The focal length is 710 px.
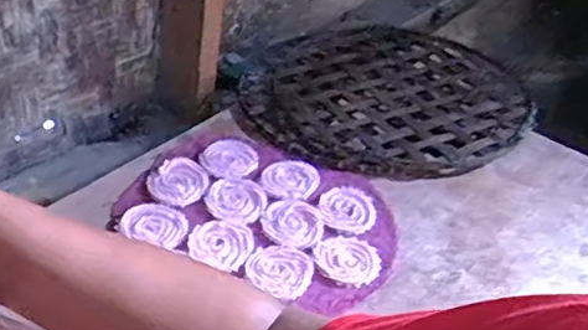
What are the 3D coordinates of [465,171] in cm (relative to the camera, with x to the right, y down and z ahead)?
(24.0, 0.9, 99.4)

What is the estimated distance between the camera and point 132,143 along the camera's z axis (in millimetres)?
1166

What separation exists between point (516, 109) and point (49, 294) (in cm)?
86.6

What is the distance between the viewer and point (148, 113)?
3.840 ft

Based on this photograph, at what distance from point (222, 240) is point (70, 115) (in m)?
0.373

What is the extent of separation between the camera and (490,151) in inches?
40.33

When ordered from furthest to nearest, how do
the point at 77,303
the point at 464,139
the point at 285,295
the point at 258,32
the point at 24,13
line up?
1. the point at 258,32
2. the point at 464,139
3. the point at 24,13
4. the point at 285,295
5. the point at 77,303

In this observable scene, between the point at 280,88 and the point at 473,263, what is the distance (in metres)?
0.438

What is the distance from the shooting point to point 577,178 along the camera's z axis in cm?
101.5

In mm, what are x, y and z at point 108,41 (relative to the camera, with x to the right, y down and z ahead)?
(-277, -184, 1060)

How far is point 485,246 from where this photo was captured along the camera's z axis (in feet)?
2.886

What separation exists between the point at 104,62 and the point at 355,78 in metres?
0.399

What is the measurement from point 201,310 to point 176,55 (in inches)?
29.78

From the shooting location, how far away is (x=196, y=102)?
1.193 m

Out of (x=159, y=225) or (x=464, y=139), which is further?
(x=464, y=139)

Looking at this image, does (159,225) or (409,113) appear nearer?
(159,225)

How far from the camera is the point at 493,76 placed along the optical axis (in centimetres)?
119.2

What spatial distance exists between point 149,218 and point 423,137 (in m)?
0.411

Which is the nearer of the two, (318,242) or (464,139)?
(318,242)

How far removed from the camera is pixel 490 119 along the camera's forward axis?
1.090m

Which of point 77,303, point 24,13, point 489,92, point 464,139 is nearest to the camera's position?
point 77,303

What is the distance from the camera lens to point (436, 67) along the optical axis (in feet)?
3.928

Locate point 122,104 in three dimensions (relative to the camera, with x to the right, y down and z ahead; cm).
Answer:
(-27.5, -9.6, 114.0)
